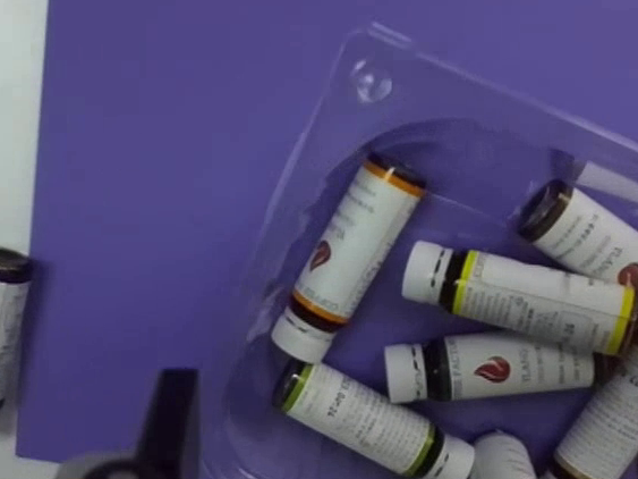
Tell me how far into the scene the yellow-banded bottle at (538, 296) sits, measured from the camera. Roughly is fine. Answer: Approximately 0.29 meters.
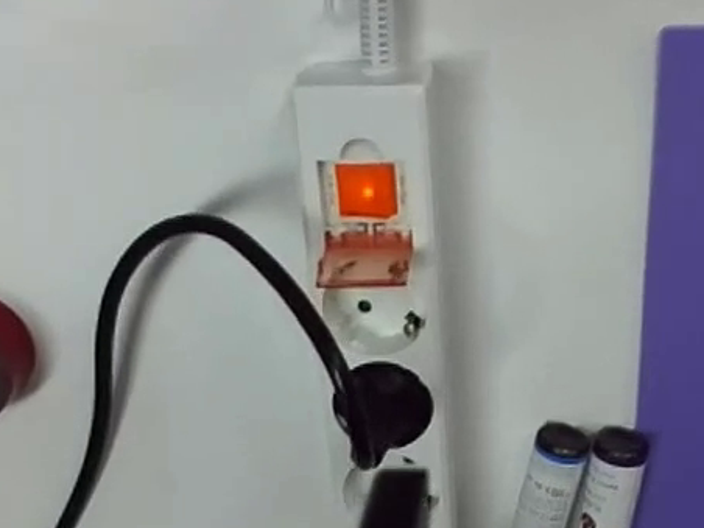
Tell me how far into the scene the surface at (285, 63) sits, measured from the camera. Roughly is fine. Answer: Approximately 0.45 meters.
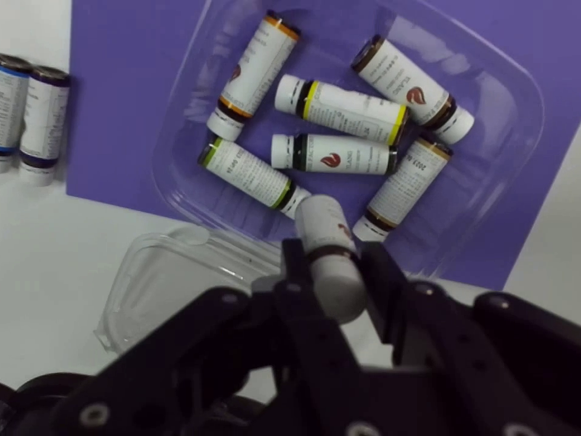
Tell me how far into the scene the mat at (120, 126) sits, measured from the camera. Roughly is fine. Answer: Approximately 0.30 meters.
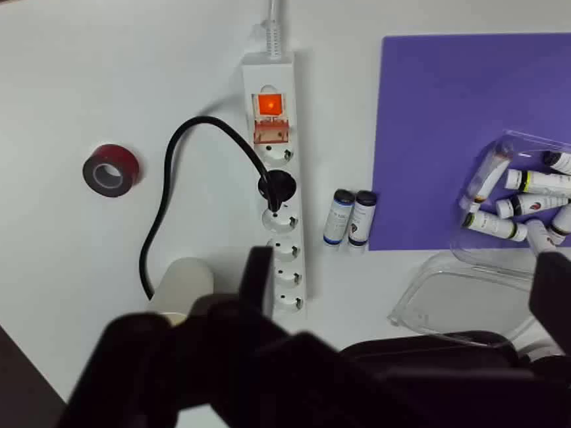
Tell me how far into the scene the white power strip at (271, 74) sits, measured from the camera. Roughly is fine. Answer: Approximately 0.45 meters.
